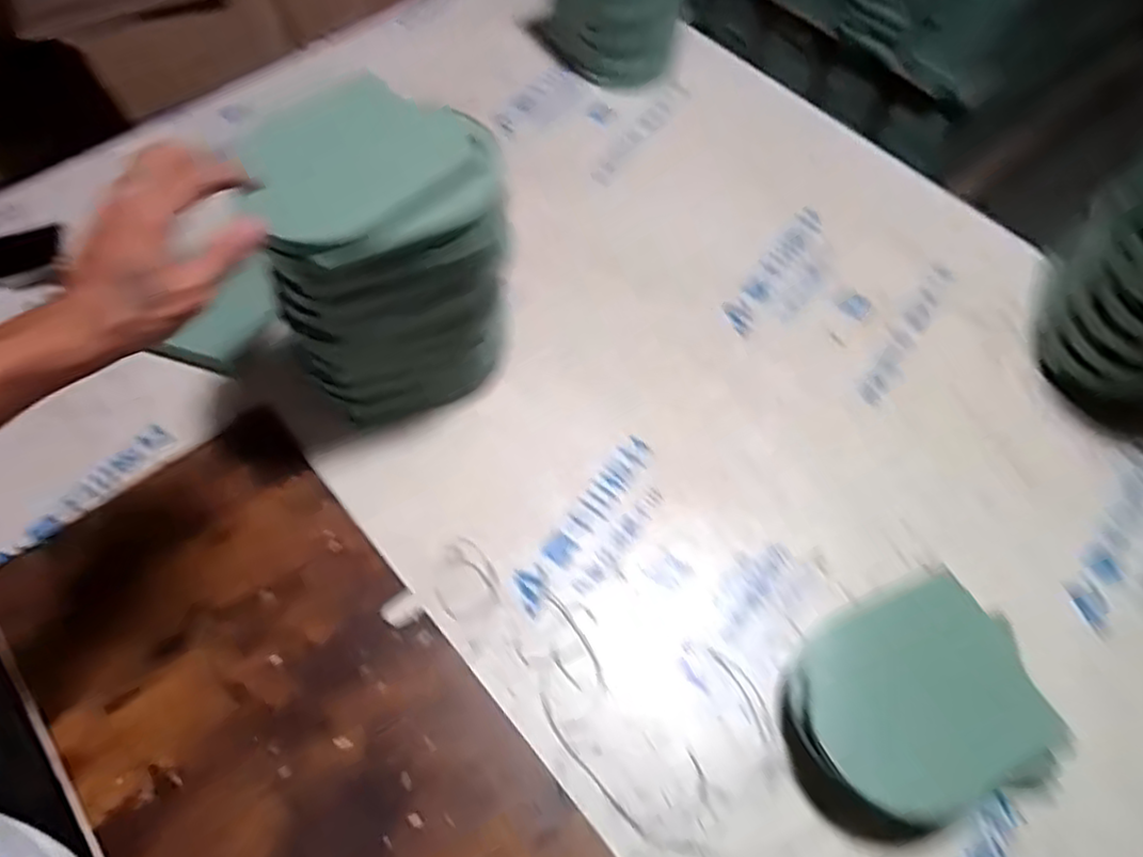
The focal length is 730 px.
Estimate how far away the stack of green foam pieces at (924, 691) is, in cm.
60.0
